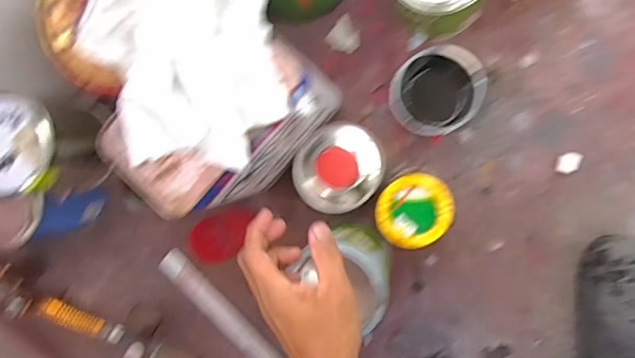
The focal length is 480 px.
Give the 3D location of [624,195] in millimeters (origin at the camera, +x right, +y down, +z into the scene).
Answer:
(375, 20, 574)

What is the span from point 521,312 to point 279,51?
0.450 metres

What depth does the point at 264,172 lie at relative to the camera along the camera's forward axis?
53.4 centimetres

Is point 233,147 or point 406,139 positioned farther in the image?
point 406,139

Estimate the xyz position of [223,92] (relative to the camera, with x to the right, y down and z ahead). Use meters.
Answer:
(-0.074, -0.069, 0.386)

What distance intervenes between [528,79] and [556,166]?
0.113 m

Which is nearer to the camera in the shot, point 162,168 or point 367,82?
point 162,168

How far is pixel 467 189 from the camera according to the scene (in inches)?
23.74

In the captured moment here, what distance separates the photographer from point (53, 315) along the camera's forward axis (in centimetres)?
62.3

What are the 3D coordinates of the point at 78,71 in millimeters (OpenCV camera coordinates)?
(-228, -103, 469)

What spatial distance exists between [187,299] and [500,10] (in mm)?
564

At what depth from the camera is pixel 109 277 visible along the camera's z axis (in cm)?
71.7

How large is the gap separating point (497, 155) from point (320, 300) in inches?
12.71

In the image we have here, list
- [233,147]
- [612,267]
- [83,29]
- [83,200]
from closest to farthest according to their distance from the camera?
[233,147] < [83,29] < [612,267] < [83,200]

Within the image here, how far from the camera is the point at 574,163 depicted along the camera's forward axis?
0.564 m

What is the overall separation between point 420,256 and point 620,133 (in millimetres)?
286

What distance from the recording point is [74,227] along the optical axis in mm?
659

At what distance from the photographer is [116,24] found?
0.455 metres

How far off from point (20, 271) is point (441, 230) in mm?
572

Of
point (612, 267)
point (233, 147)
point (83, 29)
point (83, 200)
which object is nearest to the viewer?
point (233, 147)

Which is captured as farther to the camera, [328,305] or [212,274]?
[212,274]

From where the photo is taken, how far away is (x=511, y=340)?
0.608 meters

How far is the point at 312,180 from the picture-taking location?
591mm
